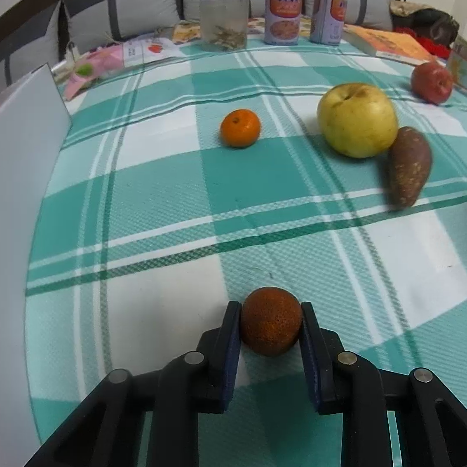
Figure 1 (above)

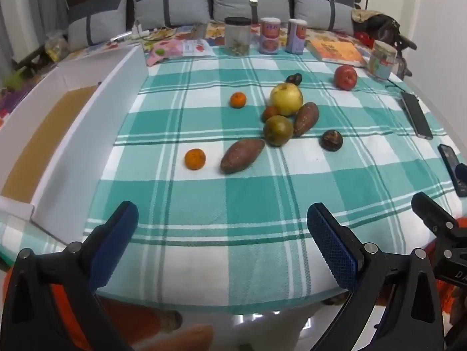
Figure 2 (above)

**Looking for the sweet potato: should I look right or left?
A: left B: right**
B: right

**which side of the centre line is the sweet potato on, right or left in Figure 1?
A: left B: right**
B: right

